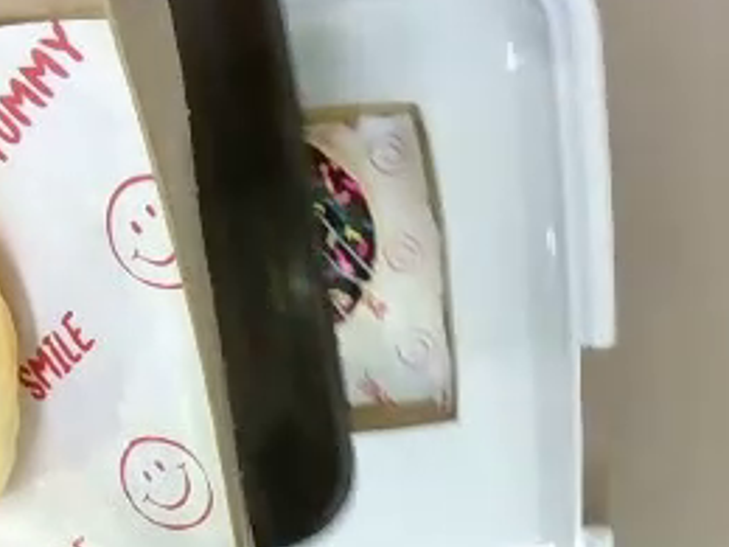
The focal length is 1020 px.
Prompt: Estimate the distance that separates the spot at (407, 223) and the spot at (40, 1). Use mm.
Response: roughly 313 mm

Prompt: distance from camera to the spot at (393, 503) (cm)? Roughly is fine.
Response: roughly 50 cm

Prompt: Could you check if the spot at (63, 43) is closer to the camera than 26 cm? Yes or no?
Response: yes

